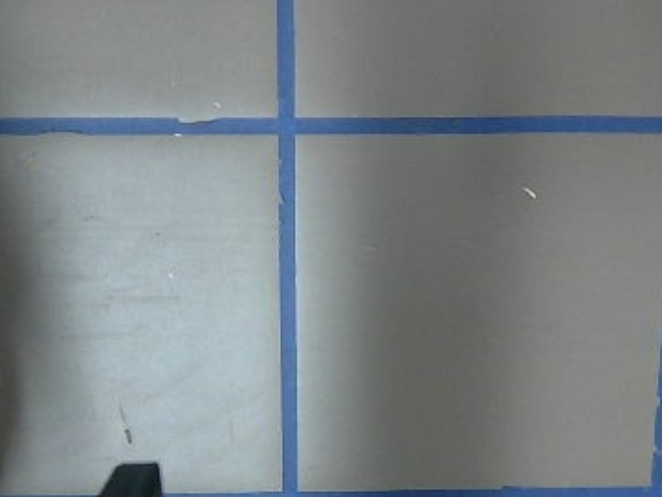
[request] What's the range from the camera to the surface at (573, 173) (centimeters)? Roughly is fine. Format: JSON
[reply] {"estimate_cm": 51}
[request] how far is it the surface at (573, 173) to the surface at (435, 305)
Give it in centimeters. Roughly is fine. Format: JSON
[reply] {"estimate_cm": 11}
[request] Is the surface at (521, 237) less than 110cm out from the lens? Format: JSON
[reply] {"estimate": true}
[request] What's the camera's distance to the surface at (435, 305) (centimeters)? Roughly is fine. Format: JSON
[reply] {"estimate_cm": 53}
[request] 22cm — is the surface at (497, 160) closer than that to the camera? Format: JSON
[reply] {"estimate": false}
